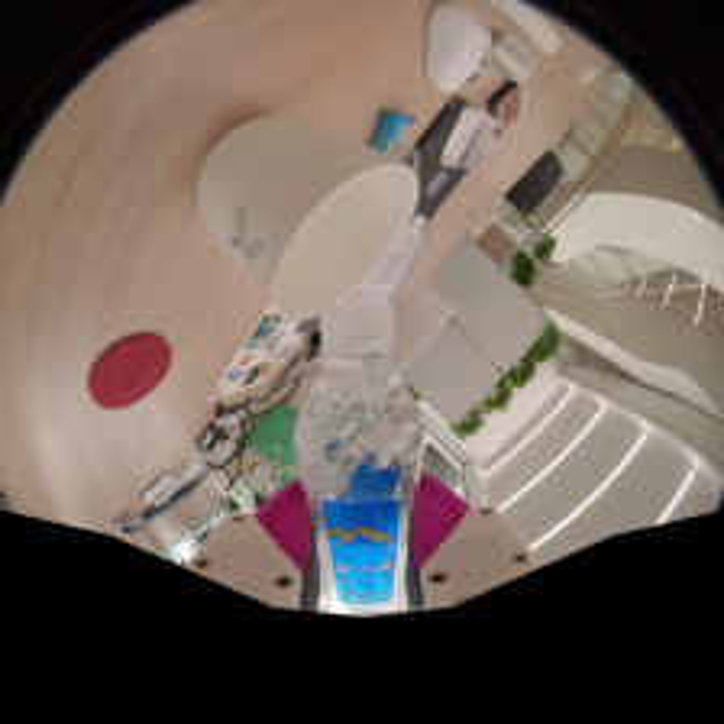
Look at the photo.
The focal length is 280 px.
How far does the camera sit from the red disc located at 127,370? (Unit: cm) Answer in a sentence.
Answer: The red disc located at 127,370 is at a depth of 17 centimeters.
I want to know how far the point at 227,250 is from the camera. (Unit: cm) Answer in a sentence.
Answer: The point at 227,250 lies at roughly 11 centimeters from the camera.
Compared with the point at 567,383, is the point at 467,395 closer to the camera?
Answer: yes
